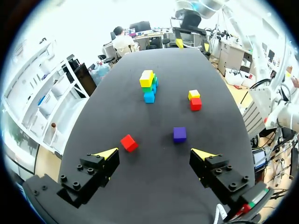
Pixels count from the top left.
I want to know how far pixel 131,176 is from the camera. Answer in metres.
About 0.206 m.
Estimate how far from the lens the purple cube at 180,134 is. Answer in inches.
About 9.1 in.
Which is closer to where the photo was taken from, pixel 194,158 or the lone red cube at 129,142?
Pixel 194,158.
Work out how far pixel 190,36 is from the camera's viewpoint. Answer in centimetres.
About 200.7 cm.
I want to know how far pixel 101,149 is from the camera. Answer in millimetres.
About 259 mm.
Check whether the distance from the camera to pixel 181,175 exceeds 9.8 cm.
Yes.
